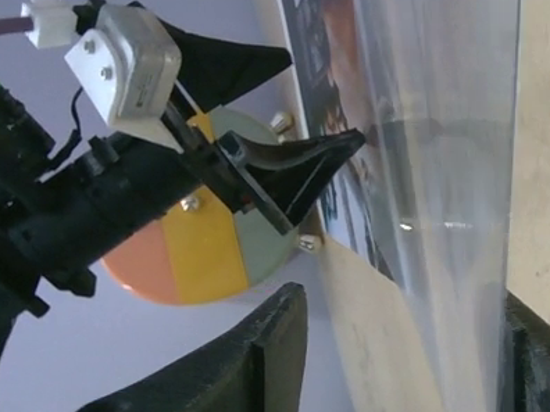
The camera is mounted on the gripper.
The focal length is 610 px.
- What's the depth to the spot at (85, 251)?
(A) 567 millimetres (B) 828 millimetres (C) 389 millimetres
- C
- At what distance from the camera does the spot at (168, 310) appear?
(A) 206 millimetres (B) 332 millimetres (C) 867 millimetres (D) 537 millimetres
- C
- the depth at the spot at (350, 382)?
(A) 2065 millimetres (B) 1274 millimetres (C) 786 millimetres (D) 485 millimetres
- C
